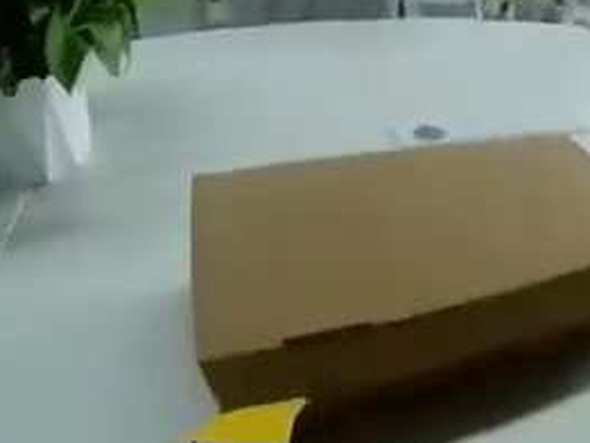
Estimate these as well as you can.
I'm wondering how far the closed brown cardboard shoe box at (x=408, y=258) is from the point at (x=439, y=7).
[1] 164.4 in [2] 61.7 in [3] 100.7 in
[3]
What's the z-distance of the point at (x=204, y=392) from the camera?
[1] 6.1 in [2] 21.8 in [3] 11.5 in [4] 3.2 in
[3]
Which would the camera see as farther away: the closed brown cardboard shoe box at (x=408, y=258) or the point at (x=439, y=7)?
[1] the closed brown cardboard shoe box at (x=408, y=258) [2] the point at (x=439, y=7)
[2]
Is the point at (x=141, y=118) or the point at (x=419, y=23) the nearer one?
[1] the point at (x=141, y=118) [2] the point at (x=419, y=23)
[1]
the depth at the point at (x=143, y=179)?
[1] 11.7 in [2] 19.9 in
[2]
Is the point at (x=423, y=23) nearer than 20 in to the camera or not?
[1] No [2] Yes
[1]
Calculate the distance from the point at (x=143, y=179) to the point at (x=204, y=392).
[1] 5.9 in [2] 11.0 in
[2]
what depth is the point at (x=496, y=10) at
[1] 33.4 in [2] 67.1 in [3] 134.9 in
[3]
